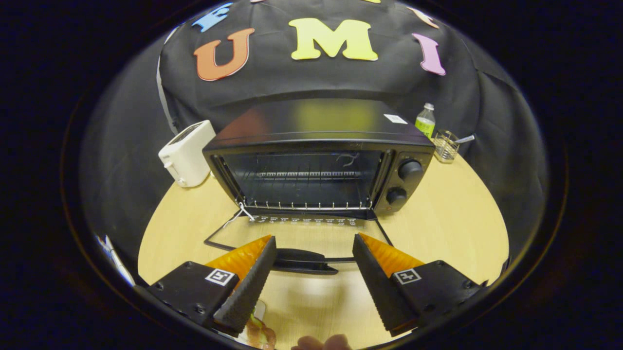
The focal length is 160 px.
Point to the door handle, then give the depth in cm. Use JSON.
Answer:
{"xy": [302, 260], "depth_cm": 21.8}

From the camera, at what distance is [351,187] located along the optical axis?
0.309m

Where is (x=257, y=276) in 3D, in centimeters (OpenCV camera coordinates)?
(-4.0, 7.9, 8.0)

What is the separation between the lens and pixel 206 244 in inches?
9.59

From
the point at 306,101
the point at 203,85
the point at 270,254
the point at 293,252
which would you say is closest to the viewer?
the point at 270,254

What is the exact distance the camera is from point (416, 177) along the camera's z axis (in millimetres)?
186

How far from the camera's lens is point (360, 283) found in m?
0.187

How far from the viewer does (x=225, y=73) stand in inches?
16.87

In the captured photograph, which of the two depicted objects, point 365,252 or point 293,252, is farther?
point 293,252

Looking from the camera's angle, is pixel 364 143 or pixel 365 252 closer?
pixel 365 252

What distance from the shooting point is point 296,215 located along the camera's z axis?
30.7 cm

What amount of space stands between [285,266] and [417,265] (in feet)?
0.679

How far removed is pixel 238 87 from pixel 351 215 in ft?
2.209

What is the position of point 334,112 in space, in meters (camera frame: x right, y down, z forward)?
(0.031, -0.123, 0.239)

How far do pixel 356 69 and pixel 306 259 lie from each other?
706 millimetres

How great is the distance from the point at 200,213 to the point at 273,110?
33.7cm

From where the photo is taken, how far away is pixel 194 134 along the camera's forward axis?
32.6 cm

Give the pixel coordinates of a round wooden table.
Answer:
(448,218)

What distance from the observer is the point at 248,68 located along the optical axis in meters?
0.434
